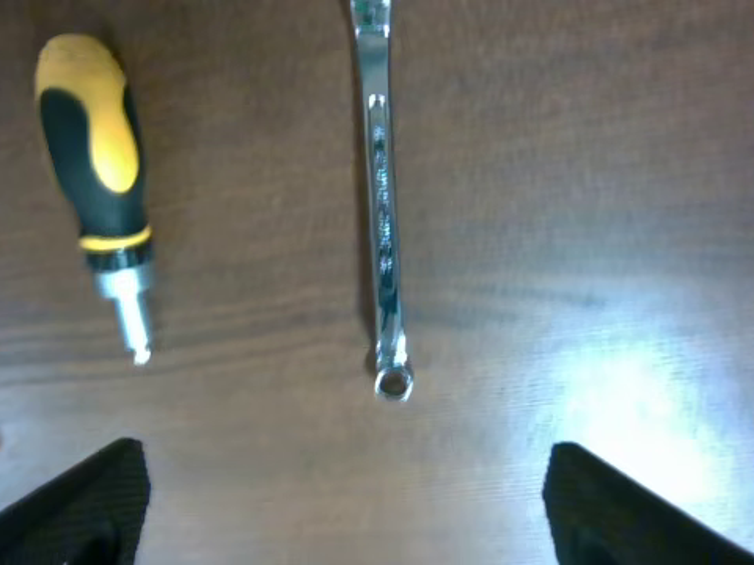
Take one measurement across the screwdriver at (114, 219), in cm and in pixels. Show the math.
True size ≈ 12.2 cm
Edge pixels: (66, 35), (150, 357)
Size in pixels = √((150 - 66)² + (357 - 35)²) = 333 px
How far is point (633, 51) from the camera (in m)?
0.166
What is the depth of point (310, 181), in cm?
18.8
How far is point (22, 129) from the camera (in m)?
0.190
